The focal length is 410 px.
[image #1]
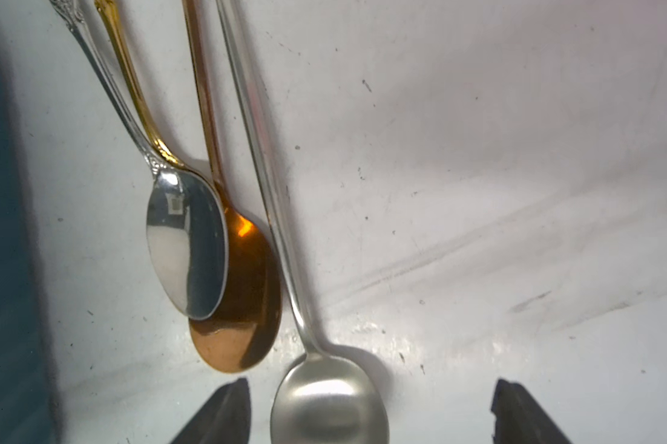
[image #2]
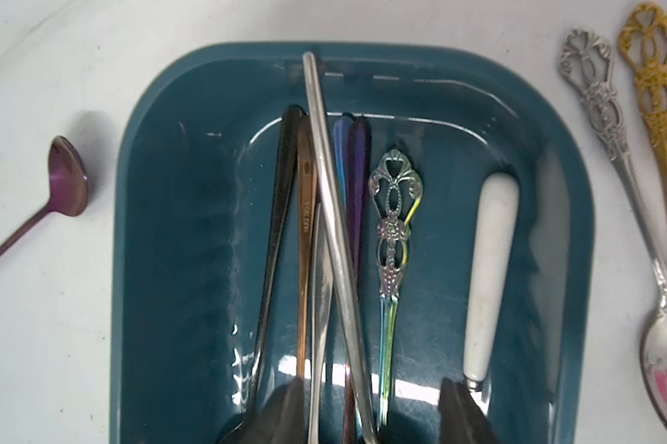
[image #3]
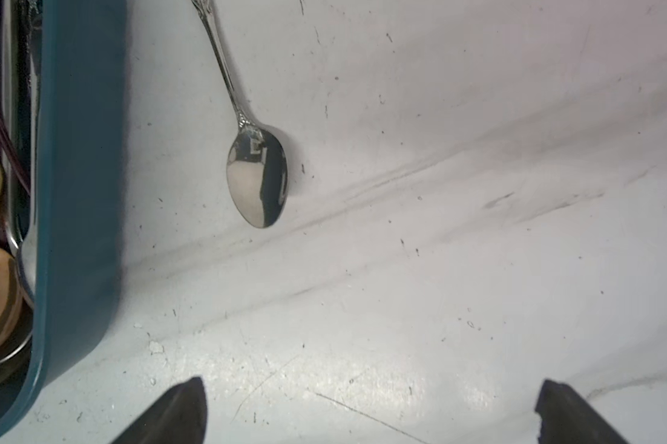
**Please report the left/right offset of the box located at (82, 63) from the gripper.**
left 5.3 inches

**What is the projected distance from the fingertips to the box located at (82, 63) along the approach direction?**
4.9 inches

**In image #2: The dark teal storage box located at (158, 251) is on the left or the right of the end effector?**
left

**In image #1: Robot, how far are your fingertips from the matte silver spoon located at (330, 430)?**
3.3 inches

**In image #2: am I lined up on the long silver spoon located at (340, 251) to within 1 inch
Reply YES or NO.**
YES

